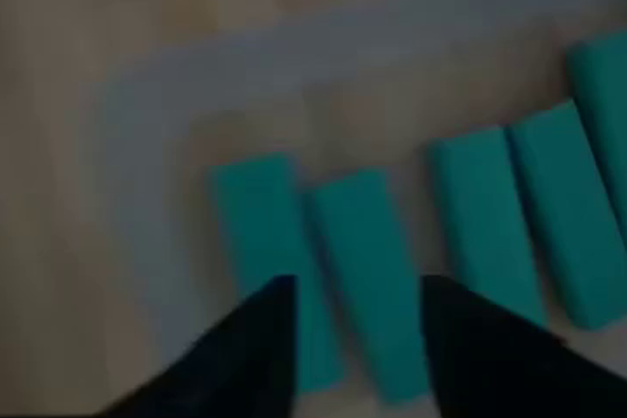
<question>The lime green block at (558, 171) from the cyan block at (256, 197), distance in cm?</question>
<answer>9.3 centimeters.</answer>
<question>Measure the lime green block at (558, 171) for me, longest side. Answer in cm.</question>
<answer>7.0 centimeters.</answer>
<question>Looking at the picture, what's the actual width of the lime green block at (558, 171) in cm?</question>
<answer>2.4 centimeters.</answer>
